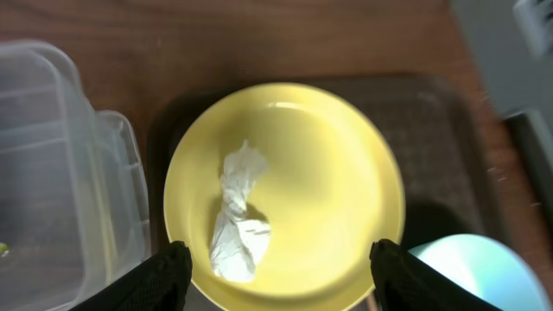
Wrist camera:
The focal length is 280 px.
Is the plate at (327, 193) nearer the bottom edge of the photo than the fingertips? No.
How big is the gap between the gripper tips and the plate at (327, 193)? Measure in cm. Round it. 15 cm.
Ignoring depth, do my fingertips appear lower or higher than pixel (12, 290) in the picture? Higher.
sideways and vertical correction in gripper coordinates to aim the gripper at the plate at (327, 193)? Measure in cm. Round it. Right by 4 cm / down by 6 cm.
